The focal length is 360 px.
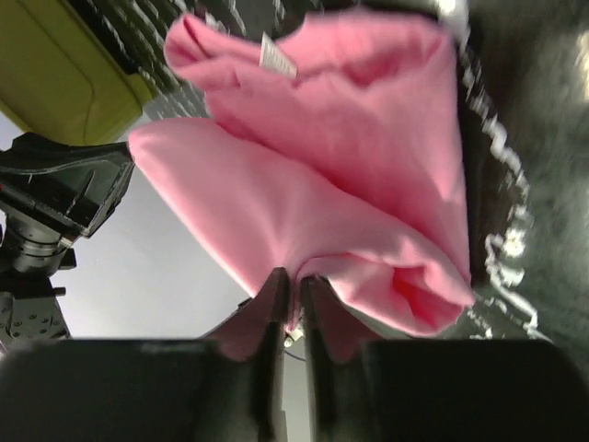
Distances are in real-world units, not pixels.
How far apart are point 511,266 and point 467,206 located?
4.7 centimetres

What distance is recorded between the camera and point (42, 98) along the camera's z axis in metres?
0.463

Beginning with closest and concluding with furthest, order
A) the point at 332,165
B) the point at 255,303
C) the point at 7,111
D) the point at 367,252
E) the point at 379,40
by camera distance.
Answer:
1. the point at 255,303
2. the point at 379,40
3. the point at 367,252
4. the point at 332,165
5. the point at 7,111

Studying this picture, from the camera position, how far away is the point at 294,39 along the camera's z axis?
0.622ft

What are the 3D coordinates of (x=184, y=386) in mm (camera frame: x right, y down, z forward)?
(-11, 16, 35)

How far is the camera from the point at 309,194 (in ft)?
0.641

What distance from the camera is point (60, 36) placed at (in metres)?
0.460

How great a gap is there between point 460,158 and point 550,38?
62mm

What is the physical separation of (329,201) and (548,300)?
139mm

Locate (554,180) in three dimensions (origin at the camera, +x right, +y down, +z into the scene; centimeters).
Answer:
(10.3, -1.8, 14.3)

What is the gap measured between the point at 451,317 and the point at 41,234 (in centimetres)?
36.3

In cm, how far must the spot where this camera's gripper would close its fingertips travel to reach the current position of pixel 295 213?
4.6

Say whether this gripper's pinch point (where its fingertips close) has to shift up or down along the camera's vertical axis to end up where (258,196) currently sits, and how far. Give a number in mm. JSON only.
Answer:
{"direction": "up", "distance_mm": 35}

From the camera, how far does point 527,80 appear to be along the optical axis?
0.122 meters

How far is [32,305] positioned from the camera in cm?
36.5

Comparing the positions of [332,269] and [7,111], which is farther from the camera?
[7,111]

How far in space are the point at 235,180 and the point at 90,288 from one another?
764 millimetres

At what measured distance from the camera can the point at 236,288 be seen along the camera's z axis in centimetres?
103.5

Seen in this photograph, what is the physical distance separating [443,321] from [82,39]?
1.799 feet

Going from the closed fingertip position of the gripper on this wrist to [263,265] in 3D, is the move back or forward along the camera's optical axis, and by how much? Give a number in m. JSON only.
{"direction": "forward", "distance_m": 0.039}

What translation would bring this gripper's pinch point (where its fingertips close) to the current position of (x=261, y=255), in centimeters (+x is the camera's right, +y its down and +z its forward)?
(-1.7, -0.3, 4.1)

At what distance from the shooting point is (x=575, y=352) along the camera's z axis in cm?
22.2

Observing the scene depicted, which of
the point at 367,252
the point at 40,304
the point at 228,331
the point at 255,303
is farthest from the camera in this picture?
the point at 40,304

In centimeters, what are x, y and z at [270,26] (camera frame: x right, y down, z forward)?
(-1.6, -11.5, 20.8)

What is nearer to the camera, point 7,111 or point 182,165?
point 182,165

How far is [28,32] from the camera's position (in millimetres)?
442

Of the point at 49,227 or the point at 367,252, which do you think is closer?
the point at 367,252
